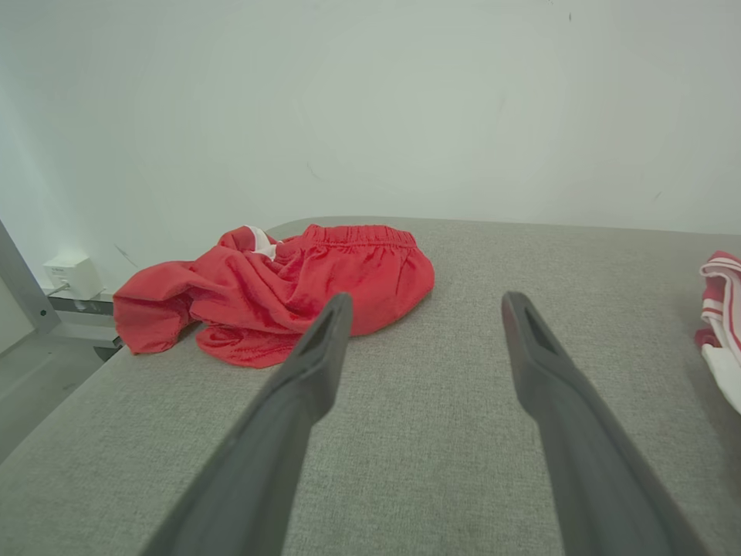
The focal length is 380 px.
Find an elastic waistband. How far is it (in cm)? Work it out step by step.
Position in the image: (341, 234)
Edges: (303, 233), (413, 236)
Apparent size = √((413 - 303)² + (236 - 233)²) = 110 px
Real size ≈ 8.9 cm
Depth = focal length · real size / apparent size = 380 · 8.9 / 110 = 30.7 cm
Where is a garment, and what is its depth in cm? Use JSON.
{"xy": [255, 288], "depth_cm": 26.8}
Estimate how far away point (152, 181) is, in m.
0.703
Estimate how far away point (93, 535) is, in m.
0.186
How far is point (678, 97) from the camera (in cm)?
52.5
